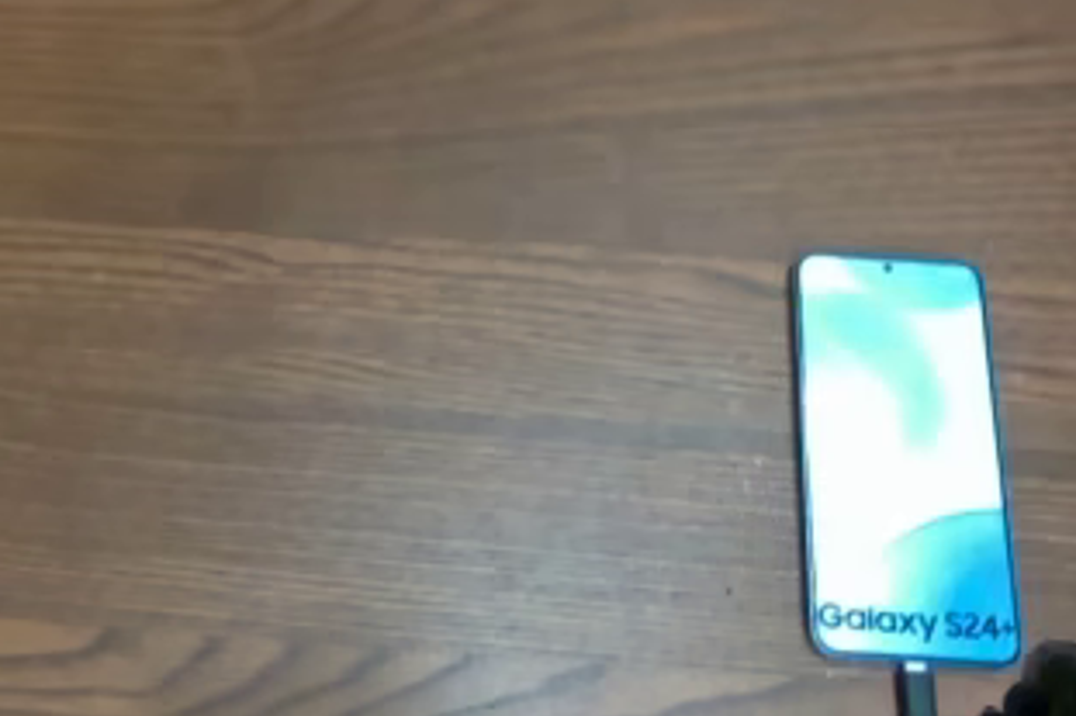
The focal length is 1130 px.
The estimate for the length of the phone is 162 mm.
Along the camera's viewing axis, the phone is 431 mm out.
The phone is roughly 80 mm across.
The charger is at a depth of 402 mm.
